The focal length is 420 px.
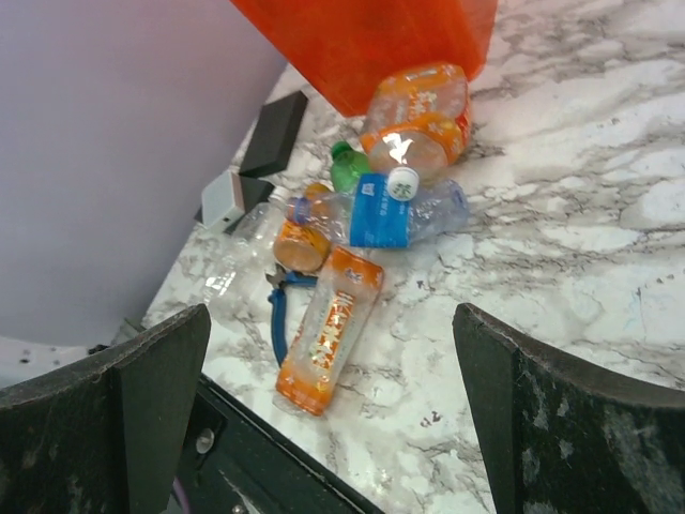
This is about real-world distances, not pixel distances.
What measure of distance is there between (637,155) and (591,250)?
99 millimetres

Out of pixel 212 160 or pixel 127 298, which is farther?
pixel 212 160

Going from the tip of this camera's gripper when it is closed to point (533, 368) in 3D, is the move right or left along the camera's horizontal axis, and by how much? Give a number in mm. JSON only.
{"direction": "right", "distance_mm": 45}

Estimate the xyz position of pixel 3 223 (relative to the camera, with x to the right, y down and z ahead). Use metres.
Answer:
(-0.520, -0.056, 0.630)

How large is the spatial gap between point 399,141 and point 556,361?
1.198 feet

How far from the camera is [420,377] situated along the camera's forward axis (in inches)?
15.78

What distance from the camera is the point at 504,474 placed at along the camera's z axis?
0.336 ft

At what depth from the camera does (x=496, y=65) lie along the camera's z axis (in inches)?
20.59

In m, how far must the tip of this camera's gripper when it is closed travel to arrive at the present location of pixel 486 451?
0.07

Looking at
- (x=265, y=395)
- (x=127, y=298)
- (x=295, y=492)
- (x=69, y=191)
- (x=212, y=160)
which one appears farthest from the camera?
(x=212, y=160)

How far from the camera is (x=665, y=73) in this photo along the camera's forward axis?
39.1 cm

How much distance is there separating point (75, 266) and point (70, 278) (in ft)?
0.08

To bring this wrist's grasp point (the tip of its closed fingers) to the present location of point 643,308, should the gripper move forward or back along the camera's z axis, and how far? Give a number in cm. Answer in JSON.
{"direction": "forward", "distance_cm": 16.9}

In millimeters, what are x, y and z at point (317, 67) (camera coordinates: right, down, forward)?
(-39, -262, 571)

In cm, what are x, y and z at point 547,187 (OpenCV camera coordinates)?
(19.8, -7.1, 41.0)

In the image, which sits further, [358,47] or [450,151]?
[358,47]

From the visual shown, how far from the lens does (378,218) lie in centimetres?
44.1

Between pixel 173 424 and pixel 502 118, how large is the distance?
47.7cm

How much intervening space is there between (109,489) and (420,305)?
14.54 inches

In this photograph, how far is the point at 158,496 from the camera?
110mm

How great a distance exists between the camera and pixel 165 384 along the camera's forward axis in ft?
0.38

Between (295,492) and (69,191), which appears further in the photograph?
(69,191)

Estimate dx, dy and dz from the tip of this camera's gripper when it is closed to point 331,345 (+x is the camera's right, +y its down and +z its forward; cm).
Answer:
(-0.9, 6.7, 27.7)

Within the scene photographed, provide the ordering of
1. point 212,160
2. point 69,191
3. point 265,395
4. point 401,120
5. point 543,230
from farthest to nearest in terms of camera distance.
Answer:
point 212,160, point 69,191, point 265,395, point 401,120, point 543,230

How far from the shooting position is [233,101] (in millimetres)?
854

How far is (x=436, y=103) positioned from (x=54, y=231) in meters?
0.63

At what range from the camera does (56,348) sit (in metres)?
0.47
